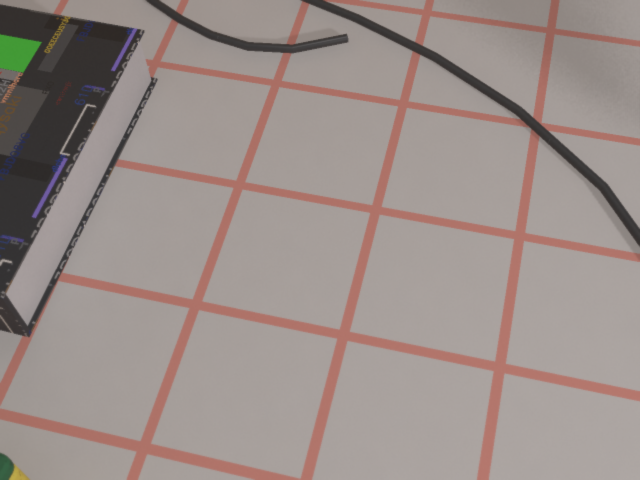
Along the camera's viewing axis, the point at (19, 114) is 0.311m out.
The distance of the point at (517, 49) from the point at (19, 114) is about 0.193m.
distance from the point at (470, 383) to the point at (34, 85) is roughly 0.185m
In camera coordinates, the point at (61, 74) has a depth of 0.321m.
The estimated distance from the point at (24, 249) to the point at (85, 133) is 0.049m.
